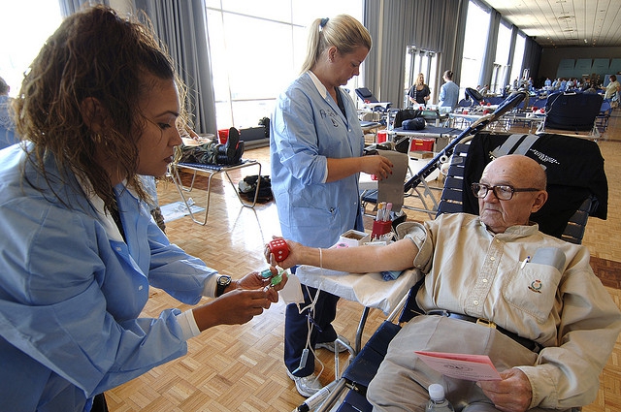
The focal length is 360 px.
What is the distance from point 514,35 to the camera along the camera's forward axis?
59.5 feet

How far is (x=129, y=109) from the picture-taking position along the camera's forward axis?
63cm

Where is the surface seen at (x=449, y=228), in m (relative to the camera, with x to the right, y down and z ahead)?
(0.49, 0.08, 1.27)

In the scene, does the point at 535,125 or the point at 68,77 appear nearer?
the point at 68,77

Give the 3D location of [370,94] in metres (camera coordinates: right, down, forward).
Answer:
(1.28, -2.40, 7.70)

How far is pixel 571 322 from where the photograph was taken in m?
0.98

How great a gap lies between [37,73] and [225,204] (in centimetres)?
361

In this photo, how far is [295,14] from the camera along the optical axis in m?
7.55

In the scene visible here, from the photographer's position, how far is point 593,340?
94cm

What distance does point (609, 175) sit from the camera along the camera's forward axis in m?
5.07

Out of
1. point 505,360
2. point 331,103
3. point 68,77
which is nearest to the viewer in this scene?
point 68,77

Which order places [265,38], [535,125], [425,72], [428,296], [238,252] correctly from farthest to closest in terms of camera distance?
[425,72] → [535,125] → [265,38] → [238,252] → [428,296]

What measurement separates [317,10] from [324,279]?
8.36 meters

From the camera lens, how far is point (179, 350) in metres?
0.76

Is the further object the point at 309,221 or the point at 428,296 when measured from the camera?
the point at 309,221

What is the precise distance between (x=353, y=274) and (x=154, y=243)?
610 mm

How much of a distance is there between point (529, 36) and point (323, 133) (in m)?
25.0

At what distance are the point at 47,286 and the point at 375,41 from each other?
990 centimetres

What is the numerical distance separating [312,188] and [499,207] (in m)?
0.67

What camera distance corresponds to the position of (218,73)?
6.44m

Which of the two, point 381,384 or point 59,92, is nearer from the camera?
point 59,92

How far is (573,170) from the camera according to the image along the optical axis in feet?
4.95

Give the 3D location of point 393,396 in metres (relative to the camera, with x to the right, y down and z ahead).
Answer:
(0.22, 0.50, 0.94)
